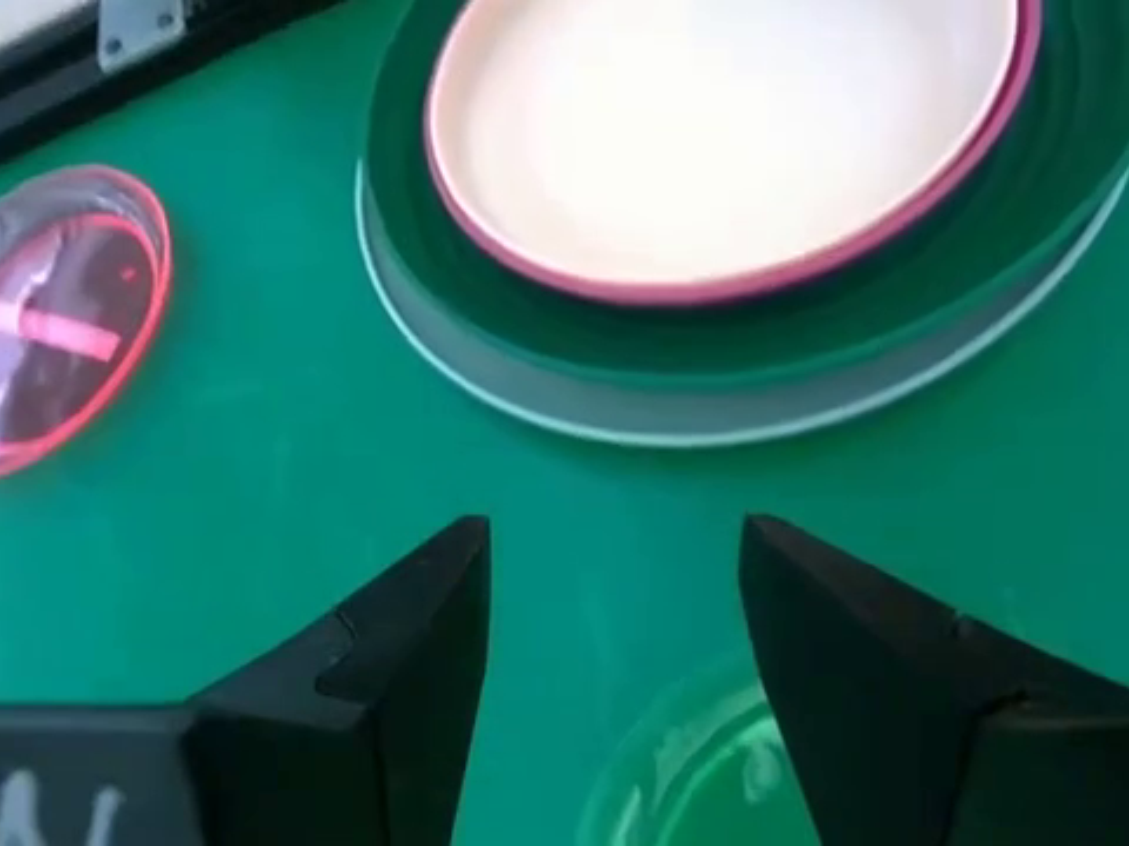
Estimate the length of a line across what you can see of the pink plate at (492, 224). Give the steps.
Actual span: about 16.3 cm
Edge pixels: (431, 152), (984, 152)
Span in the image = 984 - 431 = 553 px
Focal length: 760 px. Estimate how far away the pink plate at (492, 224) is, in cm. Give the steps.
Distance from the camera = focal length * actual span / span in the image = 760 * 16.3 / 553 = 22.4 cm
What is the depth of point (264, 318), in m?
0.30
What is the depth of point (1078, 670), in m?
0.06
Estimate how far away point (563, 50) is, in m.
0.27
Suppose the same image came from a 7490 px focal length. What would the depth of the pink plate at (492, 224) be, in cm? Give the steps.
Distance from the camera = focal length * actual span / span in the image = 7490 * 16.3 / 553 = 220.8 cm
